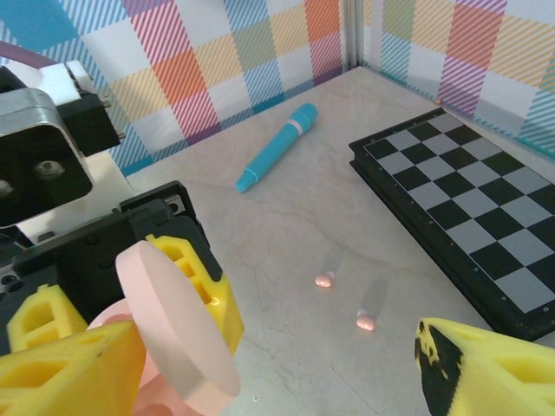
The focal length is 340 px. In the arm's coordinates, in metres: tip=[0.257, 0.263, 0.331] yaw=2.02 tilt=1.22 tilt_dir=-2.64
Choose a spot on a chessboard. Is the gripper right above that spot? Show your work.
Chessboard: pixel (467, 225)
Going straight down, the gripper lands: below the image
Error right in the image ~ 0.200 m
Error up in the image ~ 0.238 m
Image right, in the arm's axes = (cos(yaw), sin(yaw)) = (cos(2.02), sin(2.02)) = (-0.434, 0.901)
Image up, in the arm's axes = (-sin(yaw), cos(yaw)) = (-0.901, -0.434)
Move = error right * image right + error up * image up = 0.200 * (-0.434, 0.901) + 0.238 * (-0.901, -0.434) = (-0.301, 0.077) m
Target = tip + move = (0.257, 0.263) + (-0.301, 0.077) = (-0.044, 0.340) m
Distance to move = sqrt((-0.301)**2 + 0.077**2) = 0.311 m
Lined up (within 0.02 m)? 0.311 >= 0.02, so no
